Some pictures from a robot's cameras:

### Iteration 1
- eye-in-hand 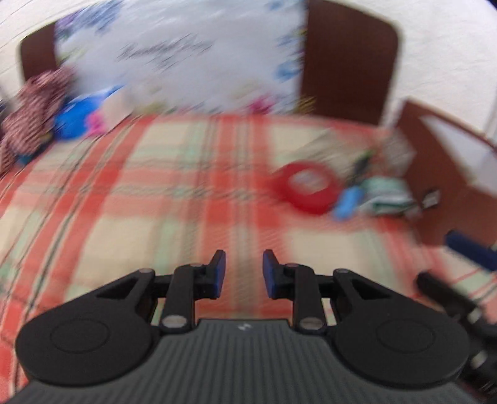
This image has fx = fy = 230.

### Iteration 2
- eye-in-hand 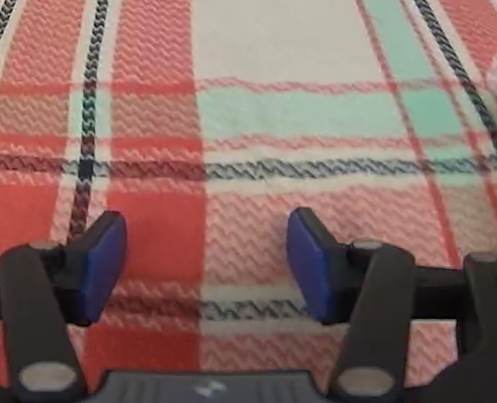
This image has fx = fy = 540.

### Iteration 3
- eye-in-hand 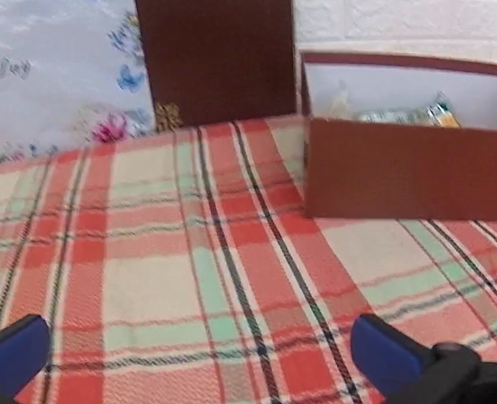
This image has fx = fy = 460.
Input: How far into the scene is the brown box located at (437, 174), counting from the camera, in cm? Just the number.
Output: 40.8
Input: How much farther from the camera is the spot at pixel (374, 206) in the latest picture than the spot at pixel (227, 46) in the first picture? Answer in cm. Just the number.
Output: 10.5
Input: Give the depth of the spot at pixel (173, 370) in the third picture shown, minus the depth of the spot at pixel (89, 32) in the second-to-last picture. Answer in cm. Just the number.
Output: 7.8
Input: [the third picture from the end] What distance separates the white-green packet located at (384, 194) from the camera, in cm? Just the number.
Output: 23.1
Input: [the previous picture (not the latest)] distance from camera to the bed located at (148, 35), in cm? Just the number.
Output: 22.1
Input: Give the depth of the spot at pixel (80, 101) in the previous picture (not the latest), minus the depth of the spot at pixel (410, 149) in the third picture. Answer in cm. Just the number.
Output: -19.4
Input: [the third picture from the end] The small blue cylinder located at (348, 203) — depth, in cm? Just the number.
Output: 23.7
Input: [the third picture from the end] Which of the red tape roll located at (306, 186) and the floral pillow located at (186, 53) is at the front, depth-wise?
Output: red tape roll
